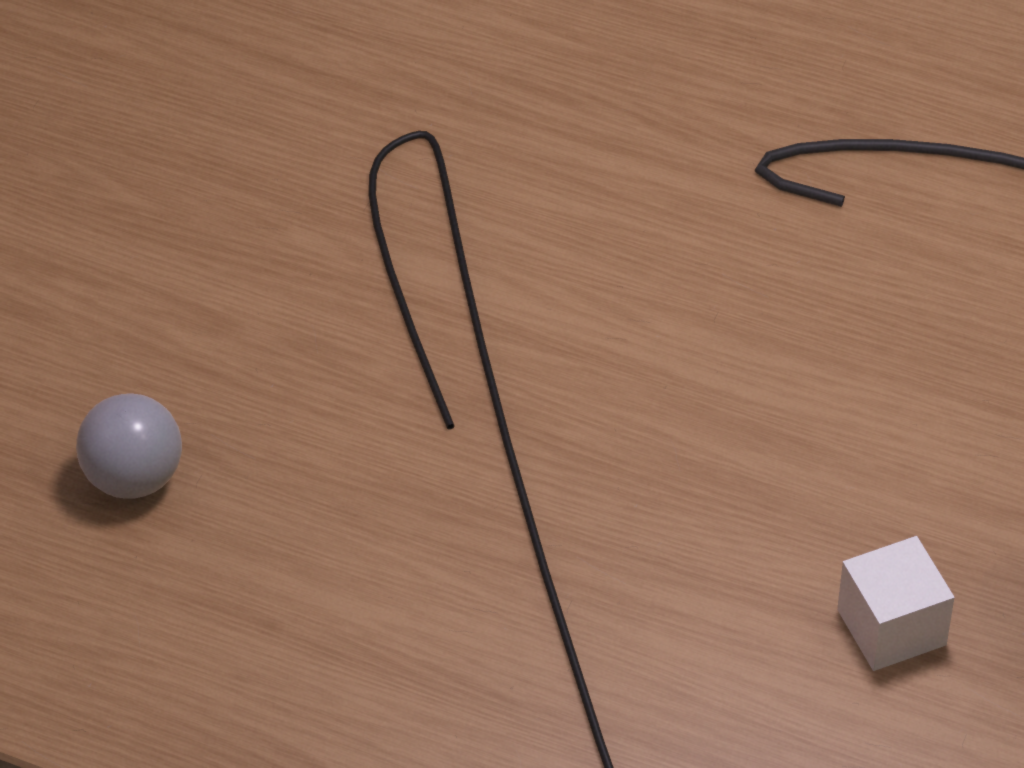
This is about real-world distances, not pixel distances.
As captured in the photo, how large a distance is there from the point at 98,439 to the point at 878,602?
0.314 metres

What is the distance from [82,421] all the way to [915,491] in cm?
33.7

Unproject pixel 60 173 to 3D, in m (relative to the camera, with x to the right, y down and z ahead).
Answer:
(-0.199, -0.093, 1.447)

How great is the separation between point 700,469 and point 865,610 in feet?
0.362

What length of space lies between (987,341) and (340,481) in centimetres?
27.9

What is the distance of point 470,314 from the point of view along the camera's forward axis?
1.390 m

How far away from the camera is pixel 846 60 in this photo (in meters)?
1.488

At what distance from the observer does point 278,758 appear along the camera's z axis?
1.252 metres

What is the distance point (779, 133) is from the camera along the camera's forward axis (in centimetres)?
145.9

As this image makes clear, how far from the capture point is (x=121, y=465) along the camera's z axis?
1302 millimetres

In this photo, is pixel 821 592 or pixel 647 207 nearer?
pixel 821 592

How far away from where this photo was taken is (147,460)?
4.278 feet

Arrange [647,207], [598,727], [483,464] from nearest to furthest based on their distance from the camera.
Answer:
[598,727] < [483,464] < [647,207]

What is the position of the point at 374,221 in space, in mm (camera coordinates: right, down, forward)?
(-60, -70, 1423)

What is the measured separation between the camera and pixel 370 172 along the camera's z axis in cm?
144.2

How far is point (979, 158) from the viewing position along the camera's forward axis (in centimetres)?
144.4

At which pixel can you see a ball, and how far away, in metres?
(129,446), 1.301 metres

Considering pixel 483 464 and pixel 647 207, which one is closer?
pixel 483 464
